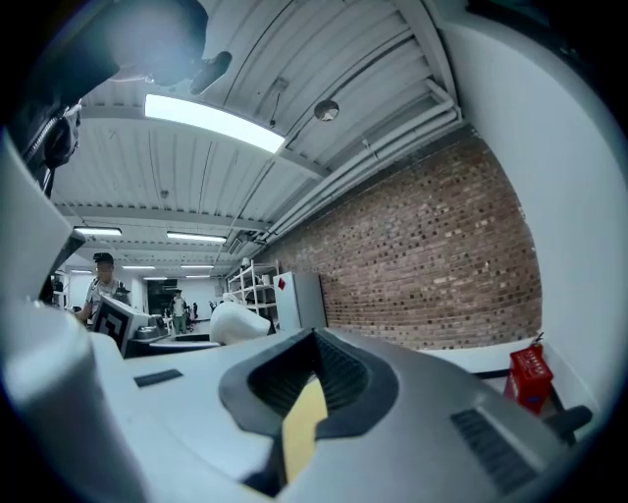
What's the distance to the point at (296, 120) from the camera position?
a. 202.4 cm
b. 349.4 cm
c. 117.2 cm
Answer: c. 117.2 cm
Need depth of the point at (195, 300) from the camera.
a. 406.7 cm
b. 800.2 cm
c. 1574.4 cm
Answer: a. 406.7 cm
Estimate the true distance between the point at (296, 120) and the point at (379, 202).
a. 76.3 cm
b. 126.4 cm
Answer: b. 126.4 cm
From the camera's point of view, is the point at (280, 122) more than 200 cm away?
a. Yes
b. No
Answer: b. No
